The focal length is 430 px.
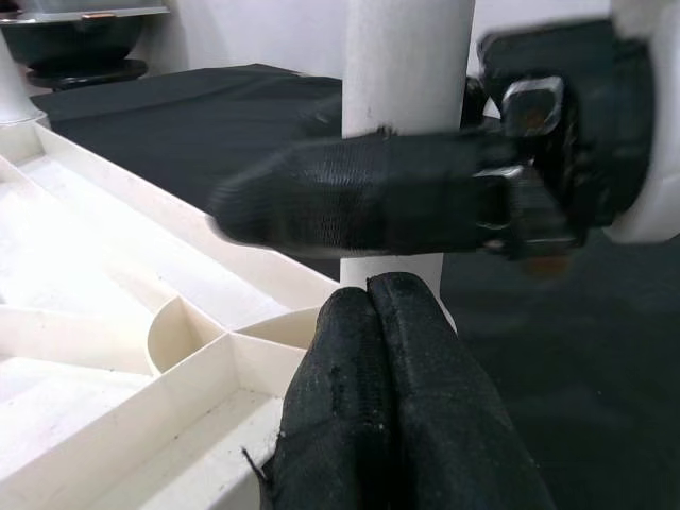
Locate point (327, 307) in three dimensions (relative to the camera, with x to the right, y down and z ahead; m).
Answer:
(-0.003, 0.010, 0.087)

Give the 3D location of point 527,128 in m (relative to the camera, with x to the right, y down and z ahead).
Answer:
(0.041, -0.028, 0.094)

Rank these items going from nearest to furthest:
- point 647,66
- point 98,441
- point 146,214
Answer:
point 647,66 → point 98,441 → point 146,214

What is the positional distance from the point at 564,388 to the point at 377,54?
15.6cm

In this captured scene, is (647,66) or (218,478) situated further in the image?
(218,478)

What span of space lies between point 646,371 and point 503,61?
0.162 metres

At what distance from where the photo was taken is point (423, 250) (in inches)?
3.72

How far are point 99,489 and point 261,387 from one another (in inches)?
2.25

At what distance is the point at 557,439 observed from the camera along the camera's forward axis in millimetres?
160

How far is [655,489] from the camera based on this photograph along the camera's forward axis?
5.72 inches

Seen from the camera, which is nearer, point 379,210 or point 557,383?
point 379,210

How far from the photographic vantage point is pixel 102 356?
0.608 feet

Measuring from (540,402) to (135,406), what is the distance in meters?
0.152

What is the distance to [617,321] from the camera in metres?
0.215

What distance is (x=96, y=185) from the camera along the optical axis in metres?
0.322

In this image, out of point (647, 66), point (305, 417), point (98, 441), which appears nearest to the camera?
point (305, 417)

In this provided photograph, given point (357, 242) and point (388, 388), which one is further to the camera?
point (357, 242)

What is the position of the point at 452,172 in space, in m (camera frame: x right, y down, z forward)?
(0.023, -0.017, 0.088)

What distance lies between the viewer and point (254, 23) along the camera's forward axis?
0.824 m

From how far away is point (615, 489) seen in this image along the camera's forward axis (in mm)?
145

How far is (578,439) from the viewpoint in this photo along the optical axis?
16.1 centimetres

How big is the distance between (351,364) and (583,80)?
0.245 feet

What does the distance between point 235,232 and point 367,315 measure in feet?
0.140
